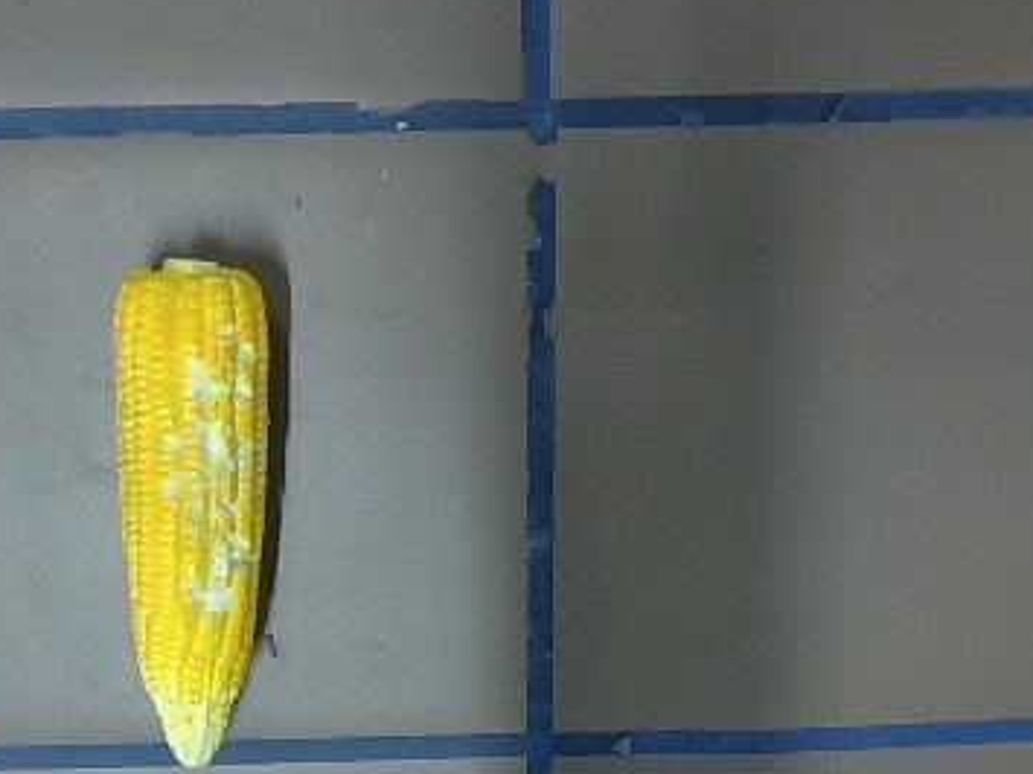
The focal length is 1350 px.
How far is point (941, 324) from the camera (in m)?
0.48
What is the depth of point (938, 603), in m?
0.51
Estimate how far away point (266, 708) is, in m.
0.52
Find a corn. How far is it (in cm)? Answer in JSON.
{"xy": [187, 318], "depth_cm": 43.3}
